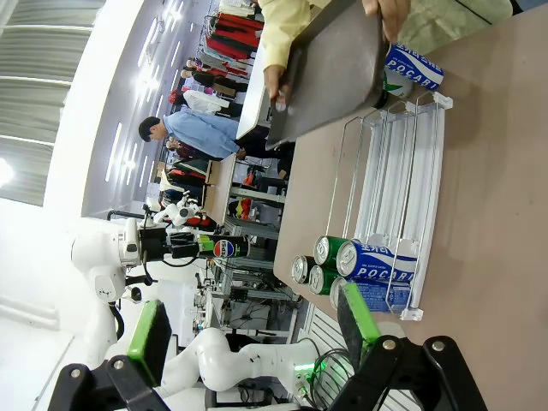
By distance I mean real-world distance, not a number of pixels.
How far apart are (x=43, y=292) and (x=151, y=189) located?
2.82 meters

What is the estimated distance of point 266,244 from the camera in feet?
10.59

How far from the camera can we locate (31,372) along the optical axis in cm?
229.0

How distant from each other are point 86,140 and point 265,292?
273.4 cm

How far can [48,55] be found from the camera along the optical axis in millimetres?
2850

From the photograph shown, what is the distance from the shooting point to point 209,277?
2.85 m

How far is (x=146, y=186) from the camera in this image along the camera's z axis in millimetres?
5418

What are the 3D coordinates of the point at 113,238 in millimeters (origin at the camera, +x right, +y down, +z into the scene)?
(-367, 61, 645)

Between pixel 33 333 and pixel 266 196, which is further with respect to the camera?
pixel 33 333

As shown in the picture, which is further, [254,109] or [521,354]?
[254,109]

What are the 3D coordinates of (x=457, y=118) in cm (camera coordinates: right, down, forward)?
(30.7, -15.7, 44.8)

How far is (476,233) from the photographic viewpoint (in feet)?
1.27

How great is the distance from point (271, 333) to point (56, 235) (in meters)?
2.81

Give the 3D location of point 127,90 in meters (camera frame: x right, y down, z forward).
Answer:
(-2.032, -1.668, 3.746)

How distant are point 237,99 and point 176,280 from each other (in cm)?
271.2

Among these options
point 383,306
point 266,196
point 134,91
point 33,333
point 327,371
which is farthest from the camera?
point 134,91

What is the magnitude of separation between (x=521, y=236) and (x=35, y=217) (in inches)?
167.49

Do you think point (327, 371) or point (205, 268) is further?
point (205, 268)

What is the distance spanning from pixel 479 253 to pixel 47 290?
4294 millimetres

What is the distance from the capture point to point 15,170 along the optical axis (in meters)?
2.91

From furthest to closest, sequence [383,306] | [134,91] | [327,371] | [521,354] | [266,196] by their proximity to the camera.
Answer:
[134,91] → [266,196] → [327,371] → [383,306] → [521,354]

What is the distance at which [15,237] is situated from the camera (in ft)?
9.67

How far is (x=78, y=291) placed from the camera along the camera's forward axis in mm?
3278
